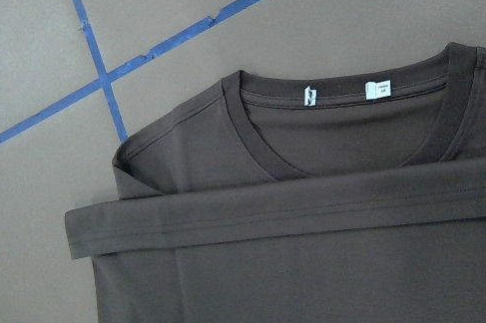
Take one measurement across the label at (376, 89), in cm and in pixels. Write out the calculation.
Physical size ~ 1.7 cm
Edges: (365, 91), (389, 88)
Size in the image = sqrt((389 - 365)**2 + (91 - 88)**2) = 24 px
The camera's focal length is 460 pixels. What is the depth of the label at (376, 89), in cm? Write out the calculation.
Distance from the camera = focal length * physical size / size in the image = 460 * 1.7 / 24 = 32.6 cm
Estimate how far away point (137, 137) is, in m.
0.421
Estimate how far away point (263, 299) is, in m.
0.379
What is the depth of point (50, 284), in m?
0.467
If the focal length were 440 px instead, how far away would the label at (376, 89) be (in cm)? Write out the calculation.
Distance from the camera = focal length * physical size / size in the image = 440 * 1.7 / 24 = 31.2 cm
